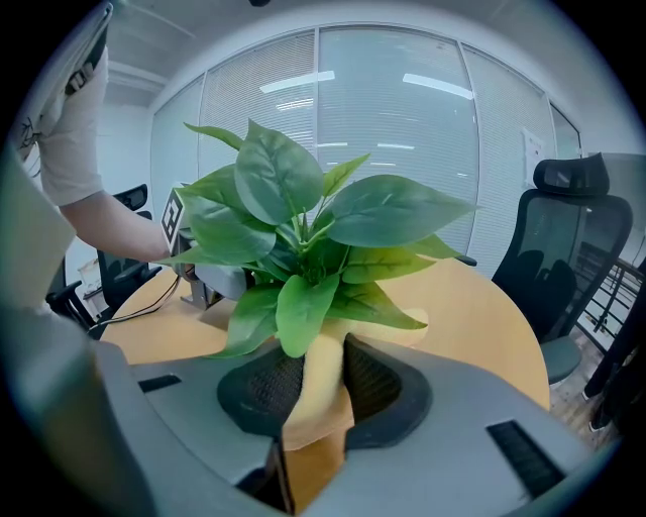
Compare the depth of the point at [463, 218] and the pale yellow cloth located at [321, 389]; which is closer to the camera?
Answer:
pale yellow cloth located at [321, 389]
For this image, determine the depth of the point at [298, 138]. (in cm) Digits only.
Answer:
85.6
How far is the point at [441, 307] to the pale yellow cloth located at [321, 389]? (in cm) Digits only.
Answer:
26.5
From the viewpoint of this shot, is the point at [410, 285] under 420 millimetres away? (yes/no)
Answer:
Yes
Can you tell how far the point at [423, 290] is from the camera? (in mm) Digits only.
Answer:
292
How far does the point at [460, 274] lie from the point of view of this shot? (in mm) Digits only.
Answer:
353
